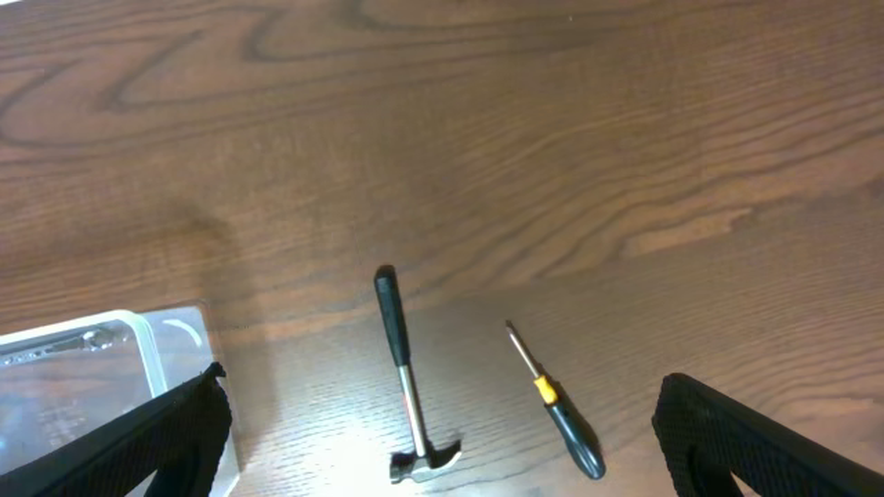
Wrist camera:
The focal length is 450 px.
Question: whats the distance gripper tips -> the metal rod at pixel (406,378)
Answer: about 31.3 cm

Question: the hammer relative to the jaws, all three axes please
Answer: left by 1.8 cm, then down by 26.6 cm, then forward by 20.6 cm

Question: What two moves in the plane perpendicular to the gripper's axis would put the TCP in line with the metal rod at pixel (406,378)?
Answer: left by 2.9 cm, then down by 20.0 cm

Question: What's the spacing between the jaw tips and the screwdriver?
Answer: about 33.5 cm

